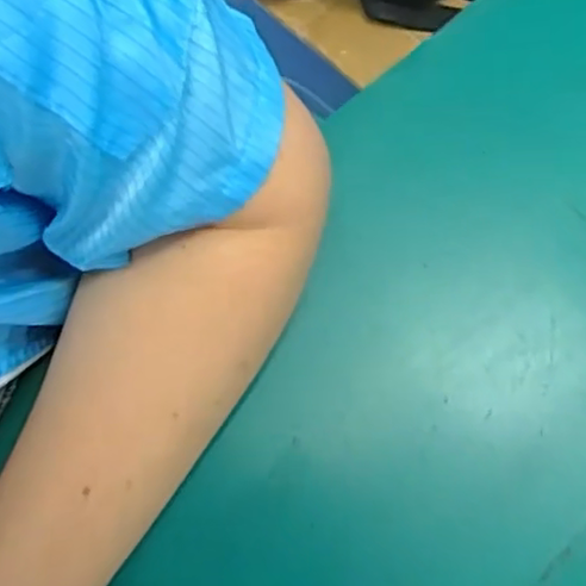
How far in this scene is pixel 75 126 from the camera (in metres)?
0.23

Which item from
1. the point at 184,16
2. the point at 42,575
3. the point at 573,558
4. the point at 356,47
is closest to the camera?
the point at 184,16

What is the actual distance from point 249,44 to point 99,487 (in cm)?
17.9

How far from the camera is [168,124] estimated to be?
0.831 feet

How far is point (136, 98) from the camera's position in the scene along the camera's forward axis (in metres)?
0.24

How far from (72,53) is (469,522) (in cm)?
26.7

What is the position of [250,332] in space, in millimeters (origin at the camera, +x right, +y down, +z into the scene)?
(-17, 15, 318)

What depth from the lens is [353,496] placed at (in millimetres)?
368

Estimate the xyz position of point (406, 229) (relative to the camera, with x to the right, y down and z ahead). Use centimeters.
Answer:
(5.9, -3.4, 40.3)

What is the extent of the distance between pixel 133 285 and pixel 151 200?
52mm

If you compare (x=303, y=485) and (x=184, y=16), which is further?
(x=303, y=485)

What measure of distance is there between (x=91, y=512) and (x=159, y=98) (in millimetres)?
162

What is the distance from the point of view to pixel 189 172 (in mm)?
275

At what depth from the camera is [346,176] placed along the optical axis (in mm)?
408

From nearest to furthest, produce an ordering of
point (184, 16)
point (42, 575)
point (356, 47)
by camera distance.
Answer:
point (184, 16)
point (42, 575)
point (356, 47)

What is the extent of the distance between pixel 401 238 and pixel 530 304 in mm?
72

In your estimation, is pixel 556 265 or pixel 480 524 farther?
pixel 556 265

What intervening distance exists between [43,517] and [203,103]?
6.60 inches

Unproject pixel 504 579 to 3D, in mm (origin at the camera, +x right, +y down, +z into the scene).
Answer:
(93, 124, 356)

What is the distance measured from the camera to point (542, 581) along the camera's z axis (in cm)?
35.6

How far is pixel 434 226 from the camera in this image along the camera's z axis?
40.3cm

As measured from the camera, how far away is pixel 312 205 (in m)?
0.31

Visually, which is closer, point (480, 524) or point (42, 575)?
point (42, 575)
